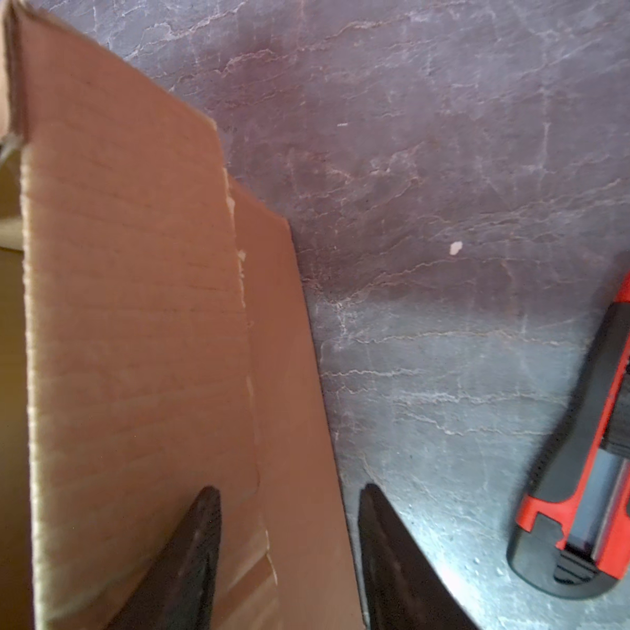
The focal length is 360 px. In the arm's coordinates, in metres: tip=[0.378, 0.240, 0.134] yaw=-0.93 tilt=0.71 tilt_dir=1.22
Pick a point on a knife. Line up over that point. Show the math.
Knife: at (627, 415)
Spot straight below the gripper: (369, 421)
Offset right in the picture ≈ 0.110 m
Offset up in the picture ≈ 0.012 m
Picture right, in the arm's axes = (cos(yaw), sin(yaw)) = (cos(-0.93), sin(-0.93)) = (0.598, -0.802)
Picture up, in the arm's axes = (-sin(yaw), cos(yaw)) = (0.802, 0.598)
Move = offset right * picture right + offset up * picture up = 0.110 * (0.598, -0.802) + 0.012 * (0.802, 0.598) = (0.075, -0.081) m
Target = tip + move = (0.378, 0.240) + (0.075, -0.081) = (0.453, 0.159) m
Length of the move = sqrt(0.075^2 + (-0.081)^2) = 0.110 m
Lined up before moving (within 0.02 m)? 0.110 >= 0.02, so no
